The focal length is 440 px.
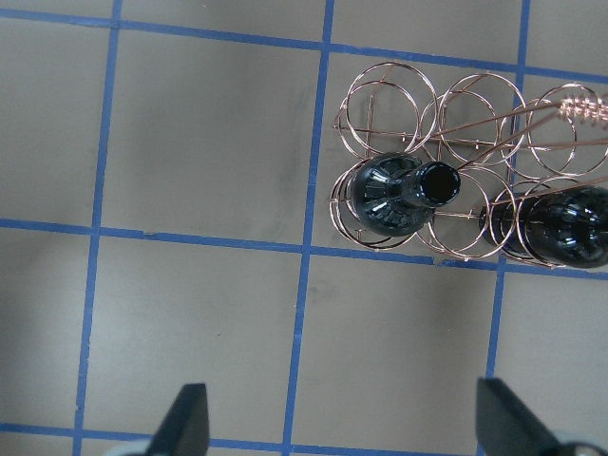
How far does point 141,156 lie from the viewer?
20.15 inches

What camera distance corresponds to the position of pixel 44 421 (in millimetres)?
515

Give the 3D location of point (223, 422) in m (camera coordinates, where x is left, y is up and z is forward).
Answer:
(0.098, -0.231, 0.526)

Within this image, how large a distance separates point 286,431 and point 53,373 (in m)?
0.282

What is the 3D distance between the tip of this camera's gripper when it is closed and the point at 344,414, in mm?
410

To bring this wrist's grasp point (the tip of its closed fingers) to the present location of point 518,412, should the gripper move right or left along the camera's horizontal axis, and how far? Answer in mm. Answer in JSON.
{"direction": "right", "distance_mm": 46}

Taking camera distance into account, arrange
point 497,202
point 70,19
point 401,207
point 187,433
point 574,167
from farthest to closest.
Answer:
point 574,167
point 70,19
point 497,202
point 401,207
point 187,433

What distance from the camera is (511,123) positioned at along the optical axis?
0.533 m

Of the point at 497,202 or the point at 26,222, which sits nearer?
the point at 497,202

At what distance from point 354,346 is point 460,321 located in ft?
0.432

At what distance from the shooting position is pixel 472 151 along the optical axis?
53.0 centimetres

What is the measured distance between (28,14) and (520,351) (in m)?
0.704

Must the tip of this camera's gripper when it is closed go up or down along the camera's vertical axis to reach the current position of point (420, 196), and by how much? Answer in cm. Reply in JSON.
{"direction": "up", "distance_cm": 7.8}

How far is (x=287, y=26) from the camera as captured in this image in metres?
0.516

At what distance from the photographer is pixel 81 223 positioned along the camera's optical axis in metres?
0.511

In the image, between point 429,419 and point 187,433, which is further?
point 429,419

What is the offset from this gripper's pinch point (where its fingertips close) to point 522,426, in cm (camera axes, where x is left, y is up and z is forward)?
(-4.5, 0.6, -4.6)

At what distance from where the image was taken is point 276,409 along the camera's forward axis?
0.529m

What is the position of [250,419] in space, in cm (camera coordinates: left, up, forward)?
(6.6, -22.9, 52.8)

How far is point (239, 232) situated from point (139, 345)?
0.177 metres

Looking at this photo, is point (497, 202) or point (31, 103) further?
point (31, 103)

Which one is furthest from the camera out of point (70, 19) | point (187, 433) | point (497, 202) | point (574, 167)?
point (574, 167)

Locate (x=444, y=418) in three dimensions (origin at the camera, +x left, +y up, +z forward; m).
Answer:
(-0.169, -0.233, 0.539)

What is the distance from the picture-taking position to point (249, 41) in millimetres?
514

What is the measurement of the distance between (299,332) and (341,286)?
75 millimetres

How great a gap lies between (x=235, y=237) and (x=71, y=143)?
0.215 meters

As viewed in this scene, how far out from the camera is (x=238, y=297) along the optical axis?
52.3cm
